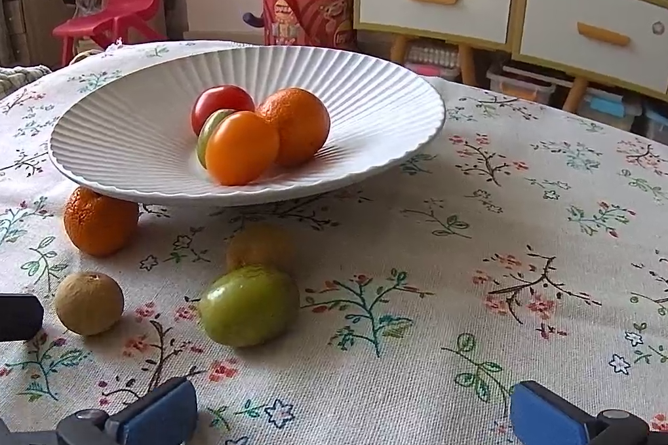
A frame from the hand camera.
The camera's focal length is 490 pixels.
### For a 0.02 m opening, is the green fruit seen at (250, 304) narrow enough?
No

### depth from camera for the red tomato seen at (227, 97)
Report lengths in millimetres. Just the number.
259

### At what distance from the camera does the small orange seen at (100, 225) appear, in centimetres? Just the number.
19.4

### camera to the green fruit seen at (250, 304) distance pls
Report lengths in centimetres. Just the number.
15.6

